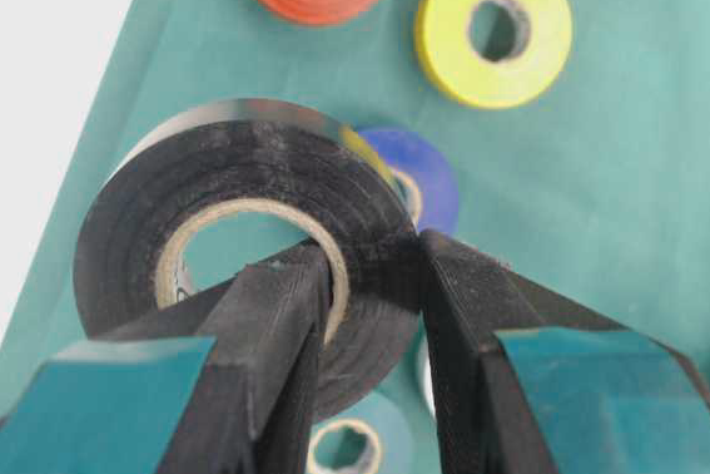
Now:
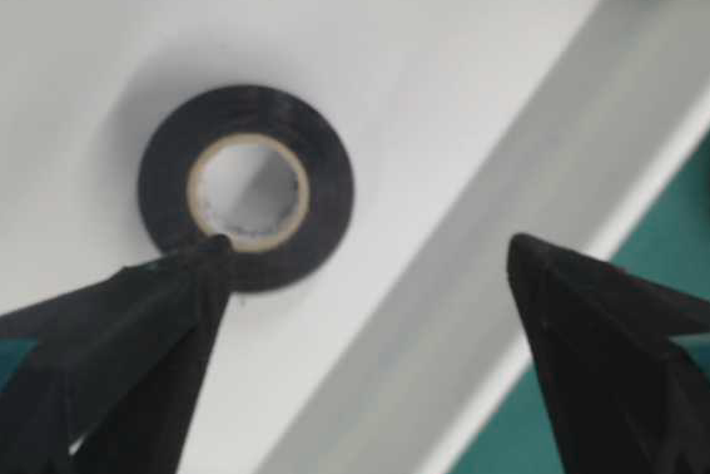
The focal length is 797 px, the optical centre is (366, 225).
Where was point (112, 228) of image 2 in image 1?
out of view
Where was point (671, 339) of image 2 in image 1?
on the gripper
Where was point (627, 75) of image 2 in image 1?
out of view
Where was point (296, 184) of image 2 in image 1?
out of view
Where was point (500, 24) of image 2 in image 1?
out of view
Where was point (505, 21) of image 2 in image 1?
out of view
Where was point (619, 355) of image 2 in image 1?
on the gripper
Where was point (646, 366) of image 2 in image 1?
on the gripper
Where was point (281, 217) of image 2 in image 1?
out of view
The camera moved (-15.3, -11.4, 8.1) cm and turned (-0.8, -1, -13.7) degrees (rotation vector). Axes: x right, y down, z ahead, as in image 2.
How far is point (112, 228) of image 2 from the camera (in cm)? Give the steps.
Match in image 1: out of view, so can't triangulate
Depth ≈ 26.2 cm
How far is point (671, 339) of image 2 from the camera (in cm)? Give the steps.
Match in image 1: it moves with the camera, so can't triangulate
Depth ≈ 10.2 cm
